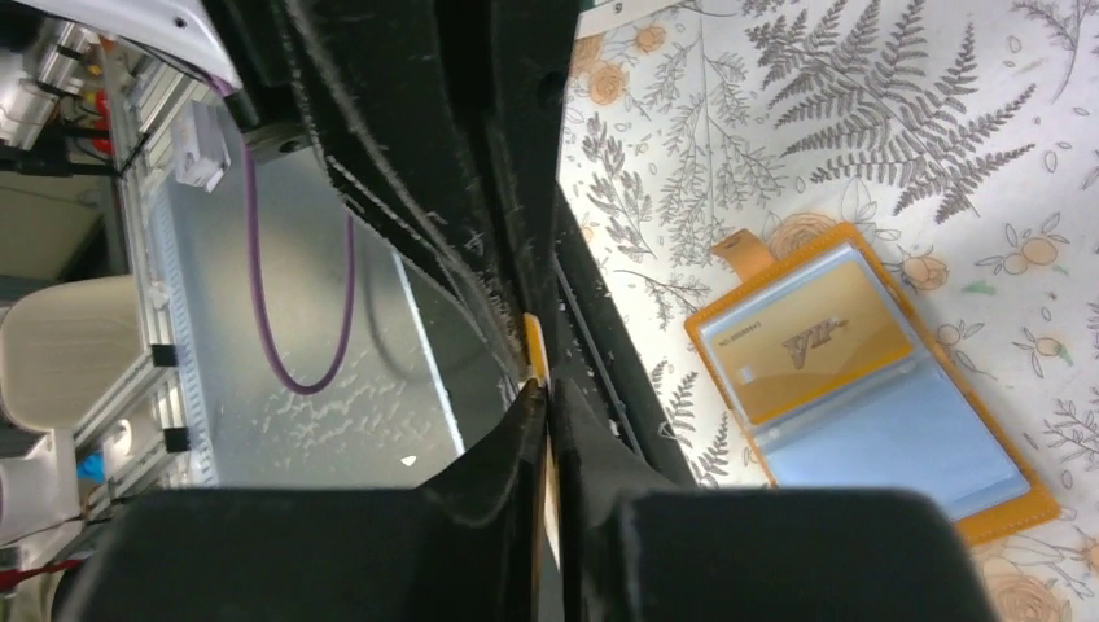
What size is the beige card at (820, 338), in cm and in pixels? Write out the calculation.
Actual span ≈ 8.6 cm
Edges: (732, 389), (884, 303)
Apparent span = sqrt((884 - 732)^2 + (389 - 303)^2) = 175 px
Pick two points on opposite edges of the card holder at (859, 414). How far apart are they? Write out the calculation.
Actual span ≈ 10.1 cm
Edges: (765, 470), (935, 344)
Apparent span = sqrt((935 - 765)^2 + (470 - 344)^2) = 212 px
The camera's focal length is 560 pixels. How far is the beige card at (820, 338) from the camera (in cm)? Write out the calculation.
Distance from the camera = focal length * actual span / apparent span = 560 * 8.6 / 175 = 27.5 cm
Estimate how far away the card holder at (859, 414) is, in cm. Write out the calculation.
Distance from the camera = focal length * actual span / apparent span = 560 * 10.1 / 212 = 26.7 cm
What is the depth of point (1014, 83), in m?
0.259
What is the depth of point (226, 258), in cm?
63.0
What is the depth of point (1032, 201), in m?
0.252
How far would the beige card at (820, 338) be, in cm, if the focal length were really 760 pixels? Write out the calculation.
Distance from the camera = focal length * actual span / apparent span = 760 * 8.6 / 175 = 37.3 cm
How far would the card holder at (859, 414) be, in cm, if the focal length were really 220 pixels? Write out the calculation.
Distance from the camera = focal length * actual span / apparent span = 220 * 10.1 / 212 = 10.5 cm
